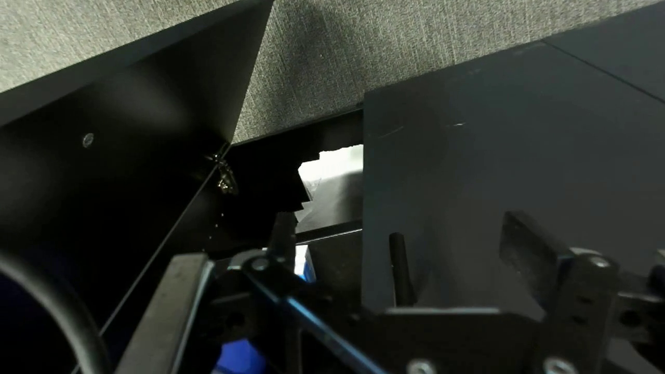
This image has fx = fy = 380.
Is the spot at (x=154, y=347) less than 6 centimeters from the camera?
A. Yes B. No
B.
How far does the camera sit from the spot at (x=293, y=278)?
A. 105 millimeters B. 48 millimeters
A.
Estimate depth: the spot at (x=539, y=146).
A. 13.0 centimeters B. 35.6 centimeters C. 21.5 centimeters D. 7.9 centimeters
B.
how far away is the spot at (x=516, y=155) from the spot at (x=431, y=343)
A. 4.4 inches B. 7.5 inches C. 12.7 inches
C.
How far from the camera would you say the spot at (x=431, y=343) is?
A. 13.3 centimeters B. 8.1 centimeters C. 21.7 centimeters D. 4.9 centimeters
B.
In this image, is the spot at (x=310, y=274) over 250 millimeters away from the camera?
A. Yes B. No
A.
